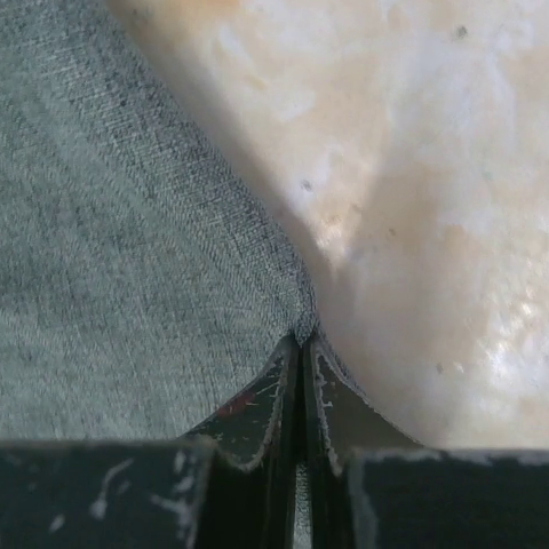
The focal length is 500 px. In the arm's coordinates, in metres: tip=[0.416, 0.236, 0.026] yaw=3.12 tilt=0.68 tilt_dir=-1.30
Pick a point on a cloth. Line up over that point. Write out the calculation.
Cloth: pixel (71, 292)
Going straight down, the gripper lands at: (304, 343)
Error right in the picture ≈ -0.079 m
Error up in the picture ≈ 0.011 m
Picture right, in the arm's axes = (cos(yaw), sin(yaw)) = (cos(3.12), sin(3.12)) = (-1.000, 0.022)
Picture up, in the arm's axes = (-sin(yaw), cos(yaw)) = (-0.022, -1.000)
Move = error right * picture right + error up * picture up = -0.079 * (-1.000, 0.022) + 0.011 * (-0.022, -1.000) = (0.079, -0.013) m
New position = tip + move = (0.416, 0.236) + (0.079, -0.013) = (0.495, 0.223) m
Distance to move = sqrt(0.079^2 + (-0.013)^2) = 0.080 m
Lined up before moving (within 0.02 m)? 0.080 >= 0.02, so no
